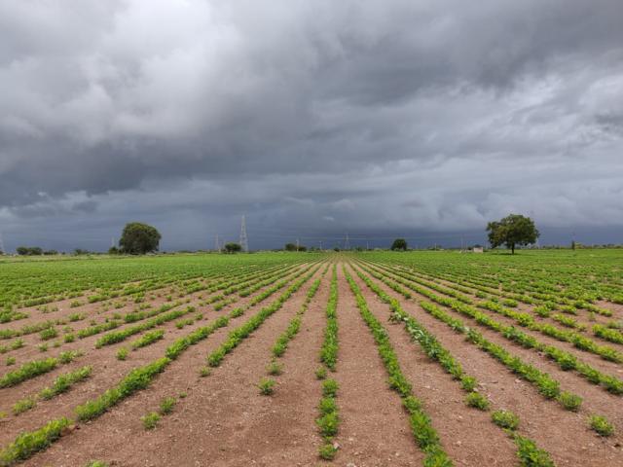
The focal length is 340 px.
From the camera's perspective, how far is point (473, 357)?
11117mm

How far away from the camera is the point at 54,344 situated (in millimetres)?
12367

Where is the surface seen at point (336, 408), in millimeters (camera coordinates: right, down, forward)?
(557, 3923, 7734)

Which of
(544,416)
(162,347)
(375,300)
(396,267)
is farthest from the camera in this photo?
(396,267)

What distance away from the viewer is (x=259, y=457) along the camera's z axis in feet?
20.2

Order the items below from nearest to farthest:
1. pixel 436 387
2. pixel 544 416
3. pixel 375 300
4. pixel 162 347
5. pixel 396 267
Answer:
pixel 544 416 < pixel 436 387 < pixel 162 347 < pixel 375 300 < pixel 396 267

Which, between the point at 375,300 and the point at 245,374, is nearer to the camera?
the point at 245,374

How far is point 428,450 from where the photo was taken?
6105 millimetres

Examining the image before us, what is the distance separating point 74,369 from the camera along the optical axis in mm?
10070

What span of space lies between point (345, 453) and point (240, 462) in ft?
6.05

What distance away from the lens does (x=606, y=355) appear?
34.9ft

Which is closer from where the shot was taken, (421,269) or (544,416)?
(544,416)

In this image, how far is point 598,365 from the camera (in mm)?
10133

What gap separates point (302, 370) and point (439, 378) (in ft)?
12.8

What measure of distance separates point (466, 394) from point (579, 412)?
7.29 ft

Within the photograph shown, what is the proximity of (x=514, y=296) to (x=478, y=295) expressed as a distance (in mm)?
2344

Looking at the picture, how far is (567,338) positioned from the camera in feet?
41.1

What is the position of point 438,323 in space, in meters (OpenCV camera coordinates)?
(5.92, 4.19, 16.05)

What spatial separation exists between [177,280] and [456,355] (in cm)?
3130

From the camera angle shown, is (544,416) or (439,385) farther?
(439,385)

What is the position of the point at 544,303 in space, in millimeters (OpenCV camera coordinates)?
(13387, 3996, 19781)

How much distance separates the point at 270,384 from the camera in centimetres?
893

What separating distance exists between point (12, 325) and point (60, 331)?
3.40 meters
